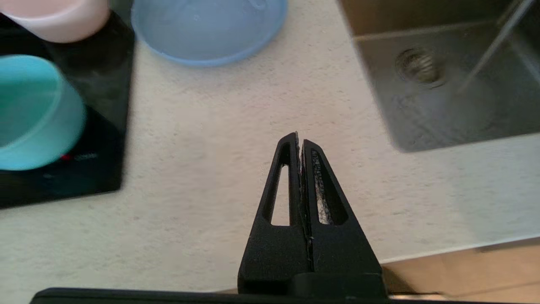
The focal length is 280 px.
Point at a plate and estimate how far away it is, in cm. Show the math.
Location: (209, 29)
Opposite edges: (135, 33), (277, 33)
Size in the image = 277 - 135 = 142 px
Actual size ≈ 18.0 cm
Distance = focal length * actual size / size in the image = 280 * 18.0 / 142 = 35.5 cm
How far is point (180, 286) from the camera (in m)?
0.250
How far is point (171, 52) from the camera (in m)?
0.356
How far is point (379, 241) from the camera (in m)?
0.260
